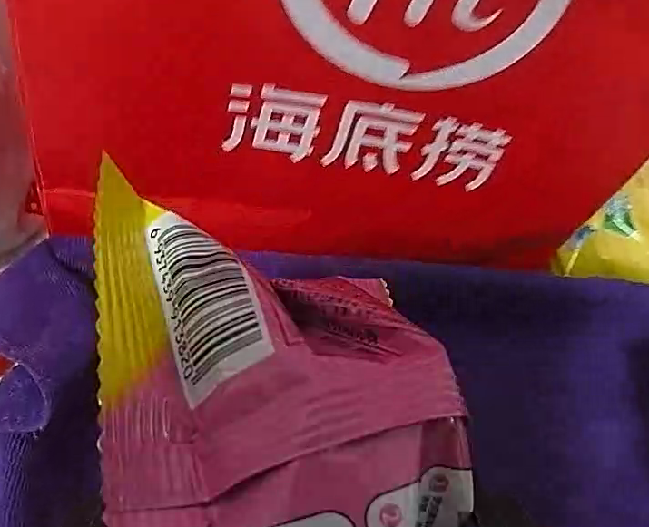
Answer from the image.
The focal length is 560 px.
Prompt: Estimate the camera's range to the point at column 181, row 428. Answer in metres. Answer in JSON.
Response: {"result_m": 0.074}

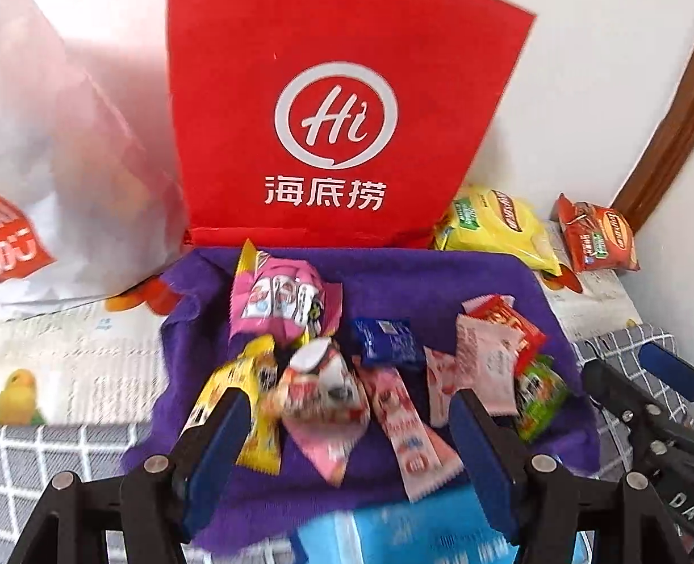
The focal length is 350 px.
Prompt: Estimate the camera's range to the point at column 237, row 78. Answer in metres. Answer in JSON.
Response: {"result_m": 0.184}

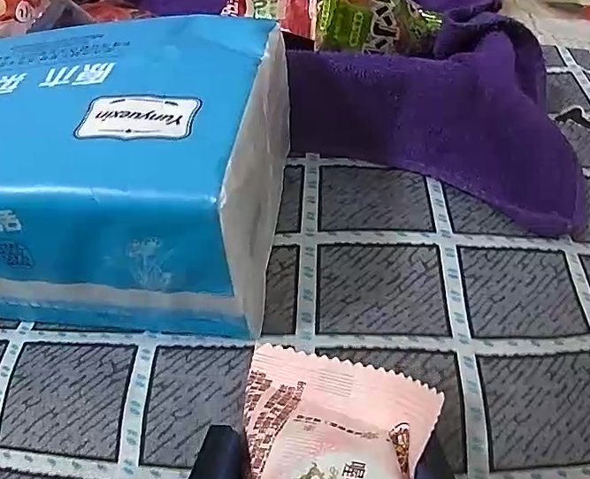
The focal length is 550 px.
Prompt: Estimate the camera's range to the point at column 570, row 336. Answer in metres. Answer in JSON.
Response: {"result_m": 0.139}

